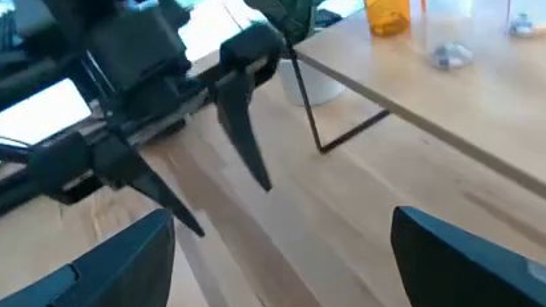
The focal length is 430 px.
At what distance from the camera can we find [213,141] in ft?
2.032

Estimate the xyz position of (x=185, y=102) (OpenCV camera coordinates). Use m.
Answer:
(-0.061, -0.035, 0.297)

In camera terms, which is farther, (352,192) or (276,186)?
(276,186)

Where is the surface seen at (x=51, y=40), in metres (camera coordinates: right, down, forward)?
(-0.478, -0.243, 0.895)

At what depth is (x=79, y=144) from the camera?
25.7cm

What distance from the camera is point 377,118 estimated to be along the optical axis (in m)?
0.558

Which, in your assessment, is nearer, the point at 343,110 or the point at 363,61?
the point at 363,61

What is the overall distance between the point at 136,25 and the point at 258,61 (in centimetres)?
9.1

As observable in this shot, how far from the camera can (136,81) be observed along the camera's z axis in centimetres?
26.5

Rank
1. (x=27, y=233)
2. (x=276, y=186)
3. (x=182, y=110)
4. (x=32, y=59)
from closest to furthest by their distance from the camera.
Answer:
(x=182, y=110), (x=276, y=186), (x=27, y=233), (x=32, y=59)

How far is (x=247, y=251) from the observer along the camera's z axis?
0.449 meters

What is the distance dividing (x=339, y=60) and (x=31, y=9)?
892 mm

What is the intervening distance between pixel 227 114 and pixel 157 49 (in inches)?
2.78

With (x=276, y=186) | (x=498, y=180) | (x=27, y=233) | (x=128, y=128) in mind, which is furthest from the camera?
(x=27, y=233)

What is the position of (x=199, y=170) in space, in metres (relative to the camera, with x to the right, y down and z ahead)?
(-0.099, 0.023, 0.576)

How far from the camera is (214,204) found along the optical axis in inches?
20.49

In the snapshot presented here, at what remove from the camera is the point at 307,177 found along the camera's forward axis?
1.679ft

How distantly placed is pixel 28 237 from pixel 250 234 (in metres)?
0.329

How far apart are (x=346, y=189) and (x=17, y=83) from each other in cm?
77.9

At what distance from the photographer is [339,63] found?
1.313 feet

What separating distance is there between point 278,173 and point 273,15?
0.655 ft

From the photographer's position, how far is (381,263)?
39.7cm

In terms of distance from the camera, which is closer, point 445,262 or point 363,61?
point 445,262
